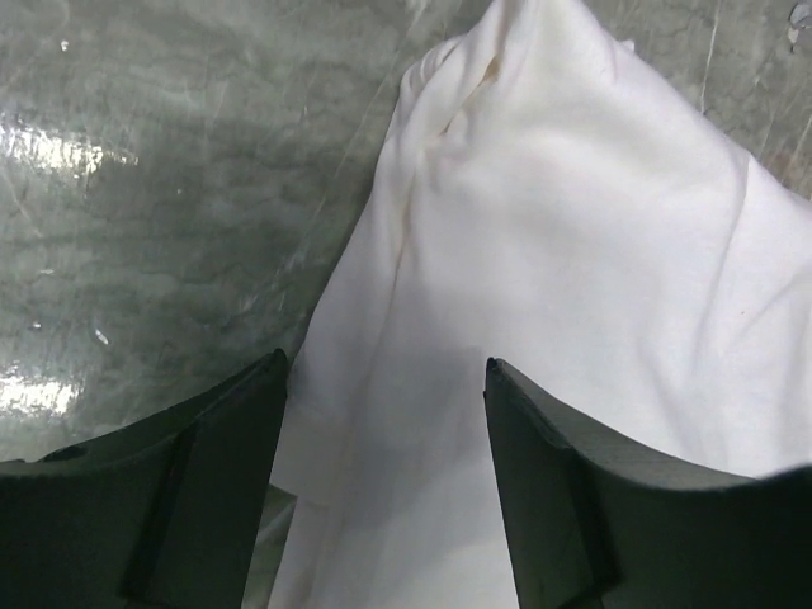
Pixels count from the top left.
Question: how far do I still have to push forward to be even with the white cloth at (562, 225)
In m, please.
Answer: 0.046 m

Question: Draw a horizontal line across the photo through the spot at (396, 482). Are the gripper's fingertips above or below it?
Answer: above

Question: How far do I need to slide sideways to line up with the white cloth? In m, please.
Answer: 0.058 m right

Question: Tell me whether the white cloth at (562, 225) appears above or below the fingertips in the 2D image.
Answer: above

